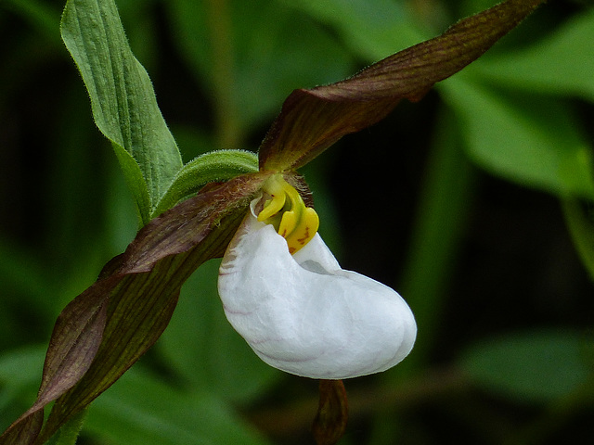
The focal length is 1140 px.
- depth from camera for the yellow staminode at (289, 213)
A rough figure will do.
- 15 cm
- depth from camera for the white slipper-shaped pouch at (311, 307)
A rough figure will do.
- 13 cm
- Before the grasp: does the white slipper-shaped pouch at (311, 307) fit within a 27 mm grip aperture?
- yes
